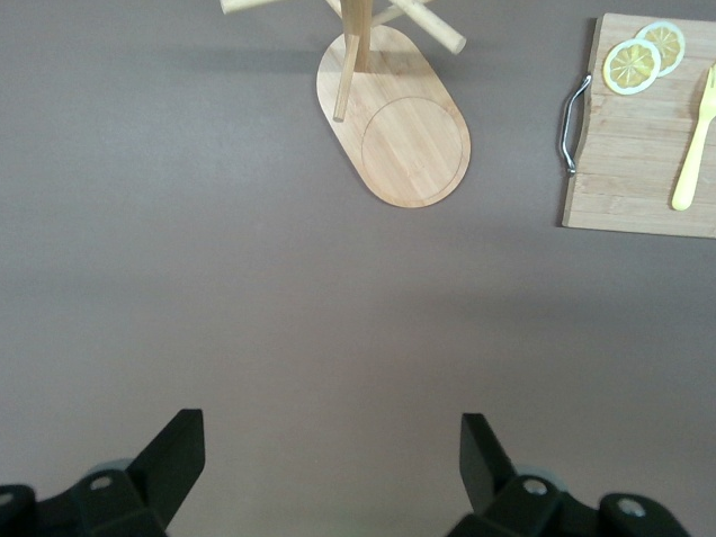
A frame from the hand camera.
Measured in 3D, the distance from pixel [195, 337] to pixel [167, 507] is 476 mm.
The range from the camera to pixel [265, 377] is 585 mm.
In this image, the depth of pixel [313, 86] is roughly 511 mm.
Between pixel [313, 86] and pixel [596, 236], the distance is 394 mm.
In this image, the depth of pixel [433, 511] is roughly 626 mm.
